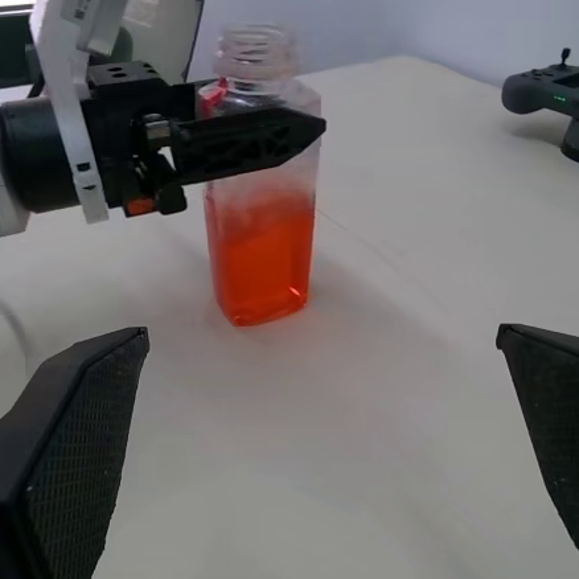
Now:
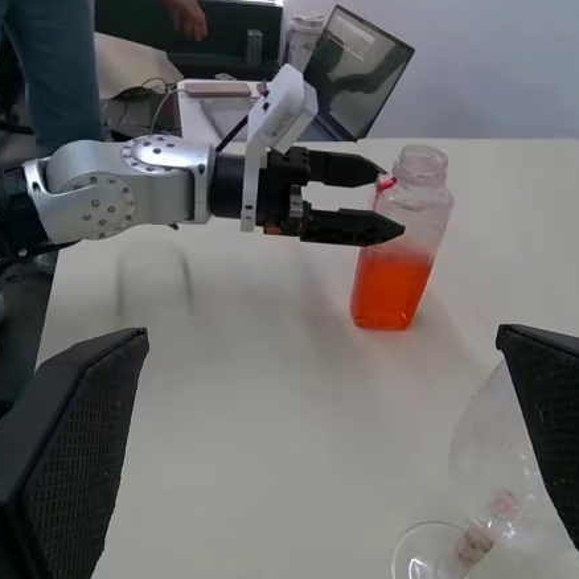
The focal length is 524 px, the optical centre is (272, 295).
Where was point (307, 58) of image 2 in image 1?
hidden
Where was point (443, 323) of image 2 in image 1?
[347, 283]
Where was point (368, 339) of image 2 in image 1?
[262, 336]
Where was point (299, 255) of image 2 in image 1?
[128, 253]
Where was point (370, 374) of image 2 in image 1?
[278, 388]
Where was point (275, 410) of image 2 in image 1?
[149, 503]
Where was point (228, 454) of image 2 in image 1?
out of view
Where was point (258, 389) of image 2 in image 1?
hidden
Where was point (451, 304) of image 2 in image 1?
[348, 257]
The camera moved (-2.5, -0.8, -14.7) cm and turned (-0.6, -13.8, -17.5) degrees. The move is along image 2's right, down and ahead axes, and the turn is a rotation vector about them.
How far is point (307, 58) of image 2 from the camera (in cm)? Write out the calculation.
Match in image 1: hidden, so can't triangulate
Depth ≈ 120.0 cm
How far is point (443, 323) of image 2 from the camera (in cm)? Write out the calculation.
Match in image 1: (347, 283)
Lens distortion: small
With the camera's turn undone = (347, 283) rotated by (0.6, 13.8, 17.5) degrees = (482, 321)
Disparity in x = 482 − 443 = 39 px
Pixels from centre = 482 − 272 = 210 px
Depth = (focal length × move right − pixels from centre × move ahead) ÷ disparity = (524 × (-2.5) − 210 × (-14.7)) ÷ 39 = (-1310 − (-3087)) ÷ 39 = 1777 ÷ 39 = 45.6 cm
